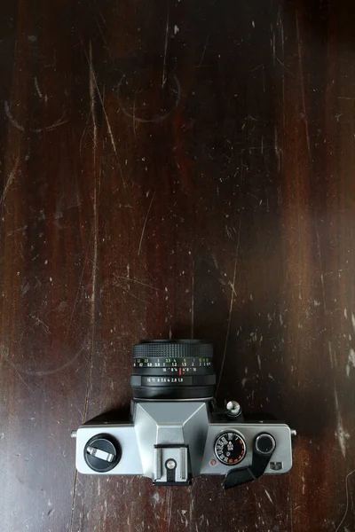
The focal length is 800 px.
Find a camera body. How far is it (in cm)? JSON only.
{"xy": [182, 426], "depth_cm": 54.5}
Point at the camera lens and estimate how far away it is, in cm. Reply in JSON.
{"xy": [173, 370], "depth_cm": 55.9}
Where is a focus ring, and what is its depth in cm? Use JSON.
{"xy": [172, 349], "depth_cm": 55.9}
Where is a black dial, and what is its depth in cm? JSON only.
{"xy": [230, 448], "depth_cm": 55.0}
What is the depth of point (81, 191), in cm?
65.5
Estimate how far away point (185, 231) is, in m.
0.64
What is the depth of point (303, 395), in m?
0.62
